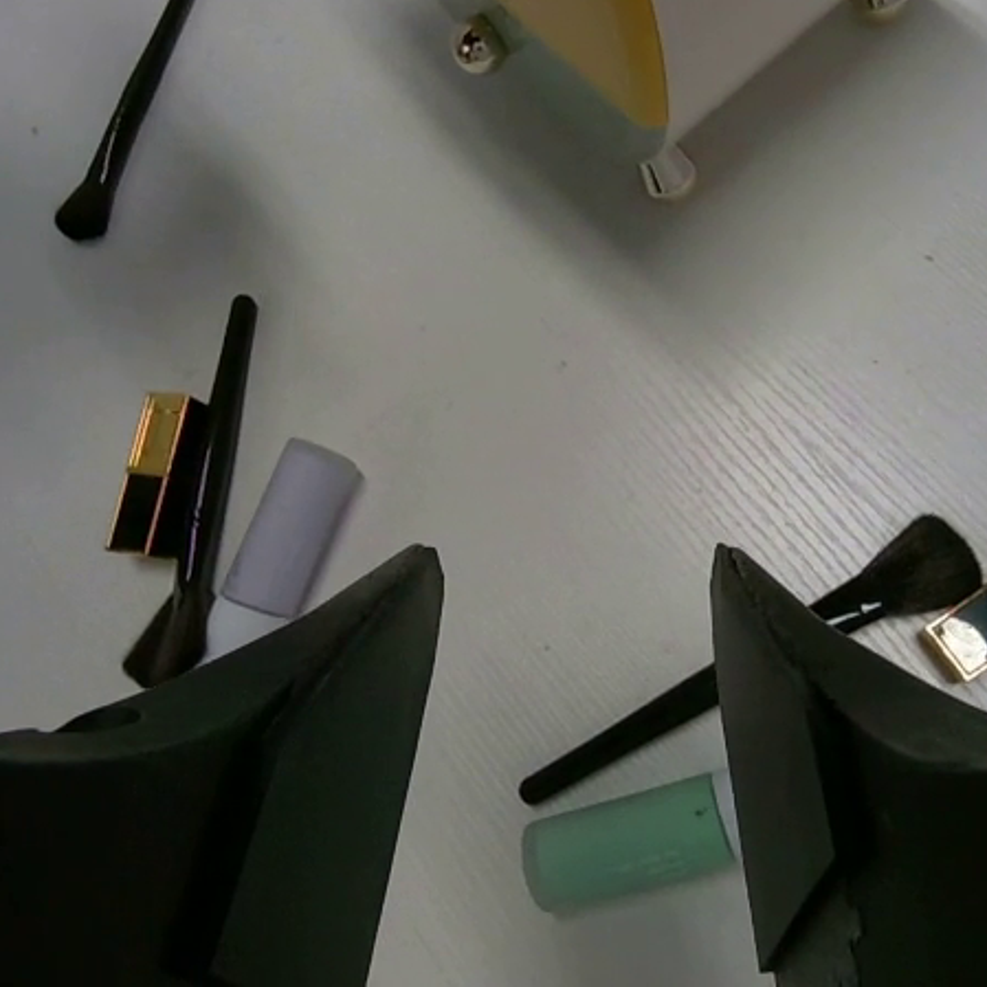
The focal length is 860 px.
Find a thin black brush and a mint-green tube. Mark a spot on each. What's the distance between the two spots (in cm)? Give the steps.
Thin black brush: at (926, 570), depth ≈ 31.1 cm
Mint-green tube: at (667, 834), depth ≈ 29.2 cm
Gap in the image plane ≈ 13.0 cm
Depth gap = 31.1 − 29.2 = 1.9 cm
Total distance = √(gap in the image plane² + depth gap²) = √(13.0² + 1.9²) = 13.1 cm
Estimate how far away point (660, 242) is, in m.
0.380
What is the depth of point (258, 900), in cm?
7.4
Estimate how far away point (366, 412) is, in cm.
38.9
